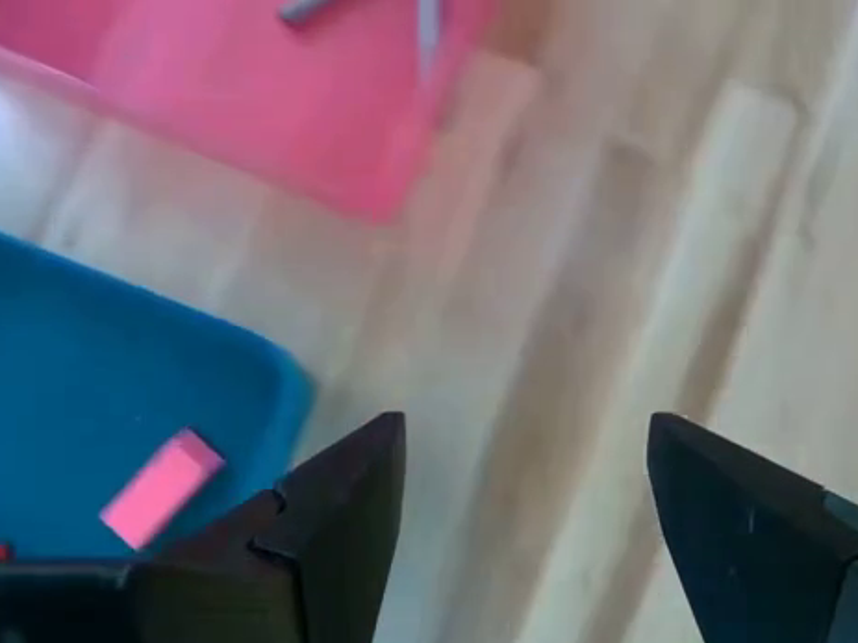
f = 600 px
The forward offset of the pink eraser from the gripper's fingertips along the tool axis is 12.0 cm.
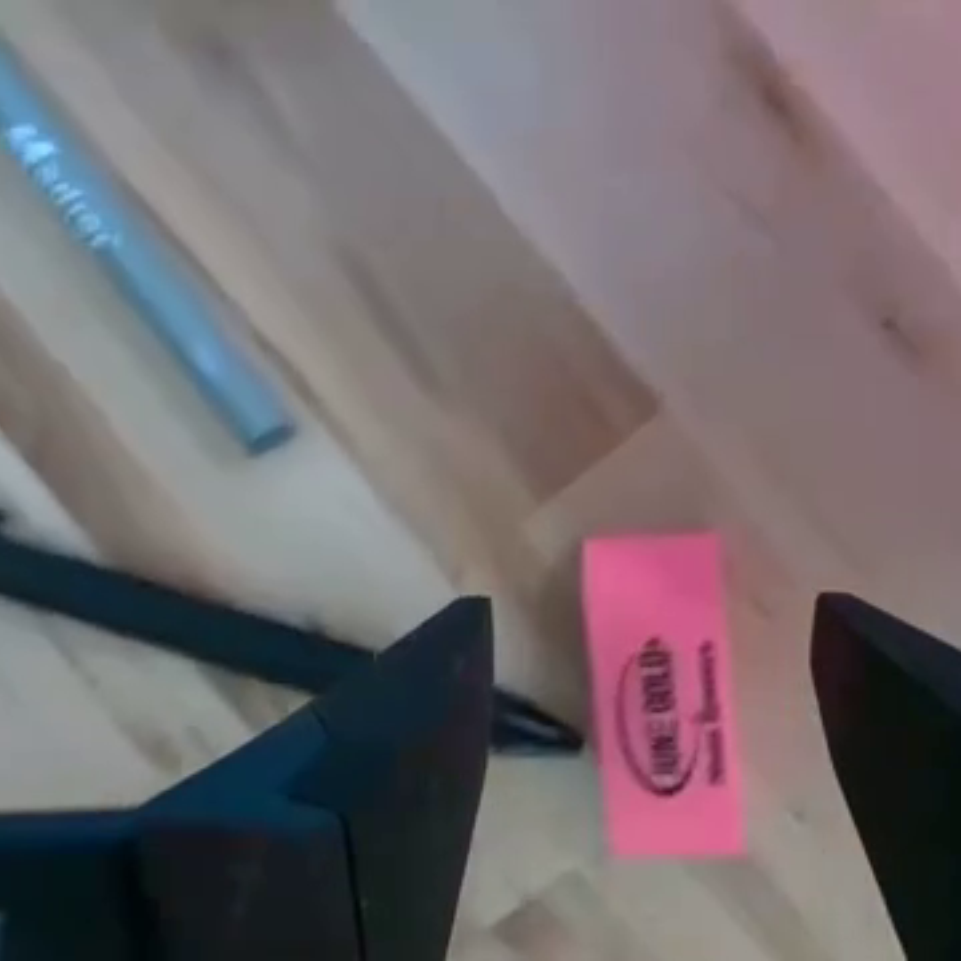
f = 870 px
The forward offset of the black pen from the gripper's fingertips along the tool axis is 2.7 cm.
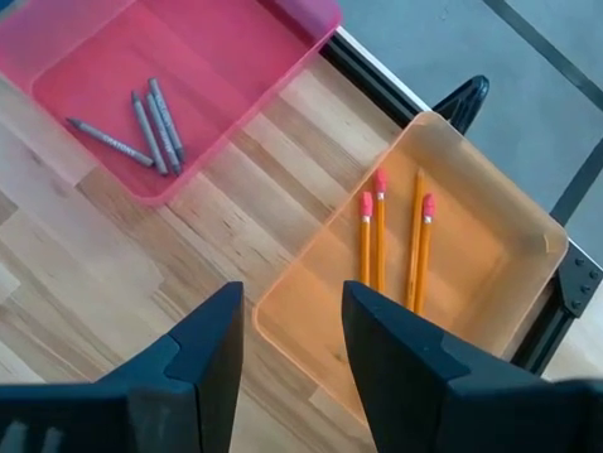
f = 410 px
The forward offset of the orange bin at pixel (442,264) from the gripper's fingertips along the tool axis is 28.4 cm.
